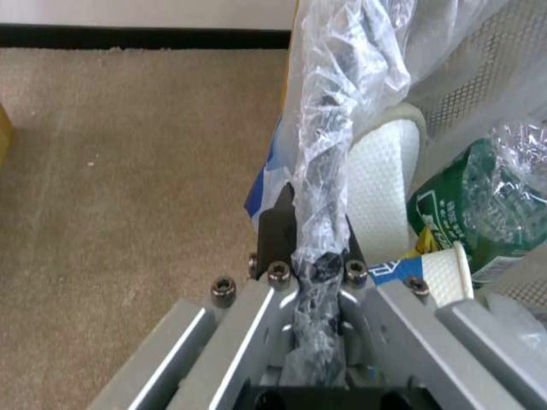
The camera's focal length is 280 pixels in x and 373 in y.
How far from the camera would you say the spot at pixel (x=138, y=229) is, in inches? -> 21.1 in
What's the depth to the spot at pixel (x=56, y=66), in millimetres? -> 721 mm
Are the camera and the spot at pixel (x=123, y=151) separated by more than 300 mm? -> yes
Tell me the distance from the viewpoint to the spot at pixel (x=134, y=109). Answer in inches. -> 27.3 in
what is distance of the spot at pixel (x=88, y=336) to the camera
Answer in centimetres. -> 43.1 cm
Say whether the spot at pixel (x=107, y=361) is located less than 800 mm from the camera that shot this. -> yes
